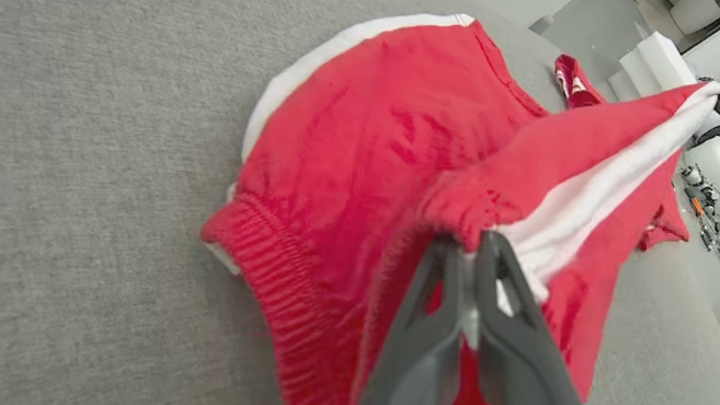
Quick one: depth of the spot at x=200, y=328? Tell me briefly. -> 16.8 centimeters from the camera.
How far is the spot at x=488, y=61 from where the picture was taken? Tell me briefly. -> Maybe 37.4 centimeters.
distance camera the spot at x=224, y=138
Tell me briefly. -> 21.0 centimeters or so.
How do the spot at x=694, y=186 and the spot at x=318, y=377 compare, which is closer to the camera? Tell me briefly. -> The spot at x=318, y=377, it seems.
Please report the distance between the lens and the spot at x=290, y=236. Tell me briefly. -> Depth: 19.0 centimeters.
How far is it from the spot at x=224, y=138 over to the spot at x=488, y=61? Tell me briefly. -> Roughly 23.0 centimeters in a straight line.
